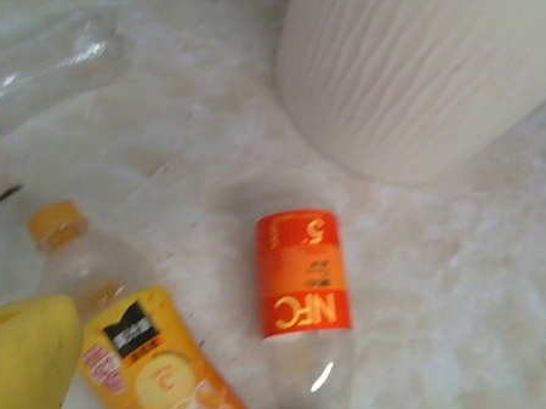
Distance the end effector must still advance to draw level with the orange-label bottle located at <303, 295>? 14.9 cm.
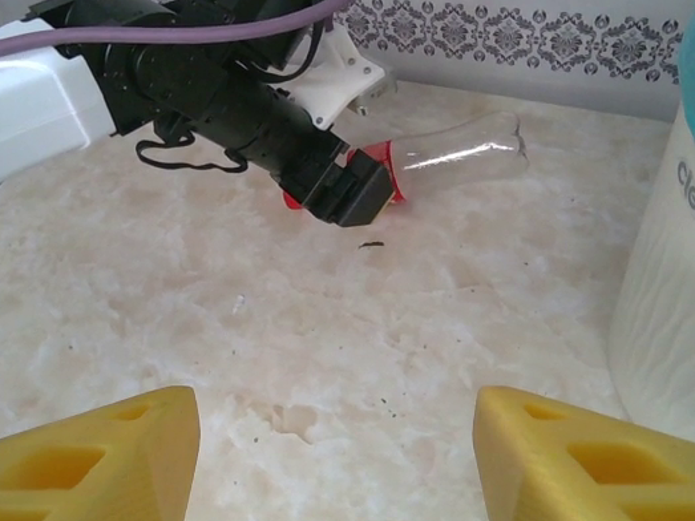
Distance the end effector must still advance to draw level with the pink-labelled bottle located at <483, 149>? 41.0 cm.
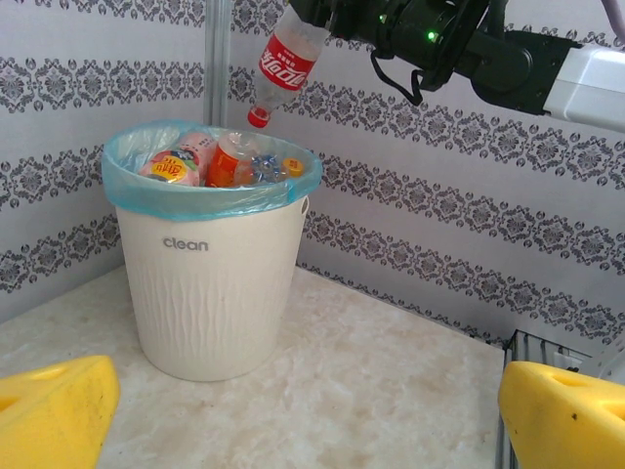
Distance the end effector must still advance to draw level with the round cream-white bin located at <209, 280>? 32.0 cm.
